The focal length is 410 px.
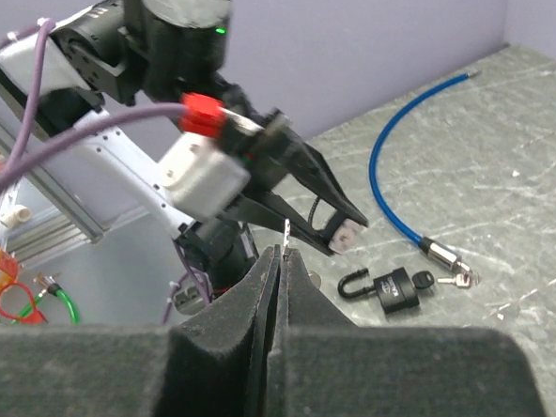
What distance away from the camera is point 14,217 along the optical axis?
1.00 metres

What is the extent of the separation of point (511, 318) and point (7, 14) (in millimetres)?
835

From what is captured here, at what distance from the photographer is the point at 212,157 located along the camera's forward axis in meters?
0.23

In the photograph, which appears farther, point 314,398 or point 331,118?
point 331,118

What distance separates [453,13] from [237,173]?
32.07 inches

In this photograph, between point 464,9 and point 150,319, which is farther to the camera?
point 464,9

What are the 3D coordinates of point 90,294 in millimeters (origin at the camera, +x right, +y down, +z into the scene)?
(-340, 156, 758)

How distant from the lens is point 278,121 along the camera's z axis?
0.928 ft

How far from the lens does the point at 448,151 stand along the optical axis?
28.23 inches

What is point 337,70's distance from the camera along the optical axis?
83.1cm

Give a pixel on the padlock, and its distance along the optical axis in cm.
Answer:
(393,290), 54.3 cm

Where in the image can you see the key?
(286,232)

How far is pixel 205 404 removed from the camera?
4.6cm

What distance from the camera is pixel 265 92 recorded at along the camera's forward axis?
2.664 feet

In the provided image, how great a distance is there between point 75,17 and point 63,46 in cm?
2.8

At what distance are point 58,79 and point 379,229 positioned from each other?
47.9cm

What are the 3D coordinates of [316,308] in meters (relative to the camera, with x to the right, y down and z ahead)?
(0.008, 0.021, 0.087)

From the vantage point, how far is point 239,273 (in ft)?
2.13

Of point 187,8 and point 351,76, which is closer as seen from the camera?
point 187,8
